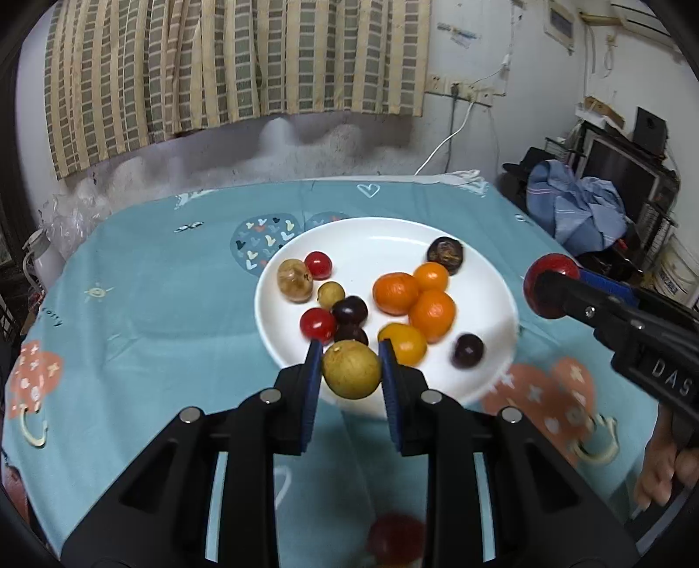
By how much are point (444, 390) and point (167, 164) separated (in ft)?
3.495

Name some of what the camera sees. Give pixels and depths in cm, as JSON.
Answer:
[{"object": "yellow-brown fruit", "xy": [350, 369], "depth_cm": 10.3}, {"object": "oranges", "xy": [430, 315], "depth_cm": 21.6}, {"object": "white plate", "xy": [271, 306], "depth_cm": 23.8}]

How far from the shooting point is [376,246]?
0.332m

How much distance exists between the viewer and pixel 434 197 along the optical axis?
1.522 ft

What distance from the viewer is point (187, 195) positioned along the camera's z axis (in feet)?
1.510

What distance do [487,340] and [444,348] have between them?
1.79 inches

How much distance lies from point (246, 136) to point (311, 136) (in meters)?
0.233

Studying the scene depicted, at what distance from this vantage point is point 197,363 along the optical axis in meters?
0.207

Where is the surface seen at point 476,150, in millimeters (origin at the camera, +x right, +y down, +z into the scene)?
(560, -559, 997)

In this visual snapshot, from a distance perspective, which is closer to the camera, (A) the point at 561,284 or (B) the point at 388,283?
(A) the point at 561,284

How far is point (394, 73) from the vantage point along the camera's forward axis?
671 mm

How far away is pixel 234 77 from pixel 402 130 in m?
0.634

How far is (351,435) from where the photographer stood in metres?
0.173

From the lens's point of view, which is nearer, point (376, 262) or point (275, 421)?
point (275, 421)

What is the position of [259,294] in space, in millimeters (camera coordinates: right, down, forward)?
(-82, 15, 235)

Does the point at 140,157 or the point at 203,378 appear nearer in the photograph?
the point at 203,378

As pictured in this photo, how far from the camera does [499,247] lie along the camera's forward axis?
1.148ft

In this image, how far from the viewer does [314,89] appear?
67.2cm
